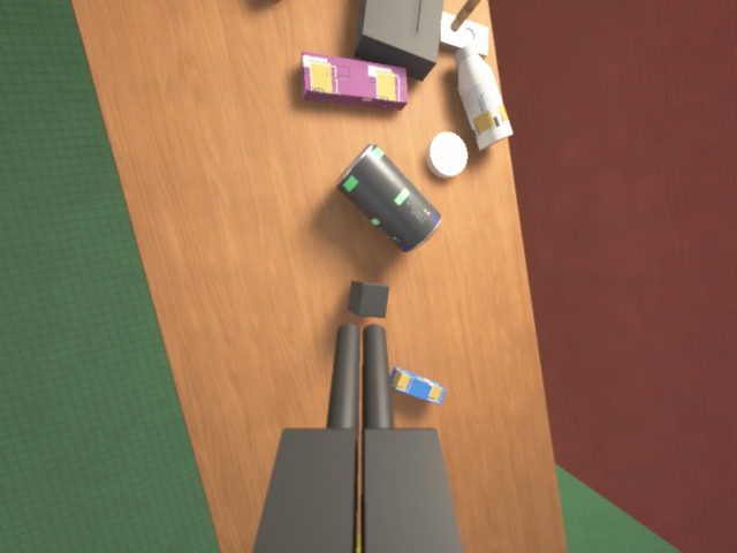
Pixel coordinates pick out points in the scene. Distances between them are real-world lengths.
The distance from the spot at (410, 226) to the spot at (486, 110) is 20 centimeters.
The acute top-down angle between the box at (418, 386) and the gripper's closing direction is 24°.
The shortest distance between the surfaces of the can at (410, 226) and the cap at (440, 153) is 6 centimeters.
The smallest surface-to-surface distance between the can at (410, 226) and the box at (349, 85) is 6 centimeters.
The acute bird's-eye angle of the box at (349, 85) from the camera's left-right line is 4°.
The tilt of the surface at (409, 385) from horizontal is 0°.
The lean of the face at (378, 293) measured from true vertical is 90°.
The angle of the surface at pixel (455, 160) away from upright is 90°.
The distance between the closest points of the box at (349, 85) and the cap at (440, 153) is 6 centimeters.
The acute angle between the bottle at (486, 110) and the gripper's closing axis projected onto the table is 64°.
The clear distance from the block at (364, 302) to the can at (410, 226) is 5 centimeters.
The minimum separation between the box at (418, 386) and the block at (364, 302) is 8 centimeters.
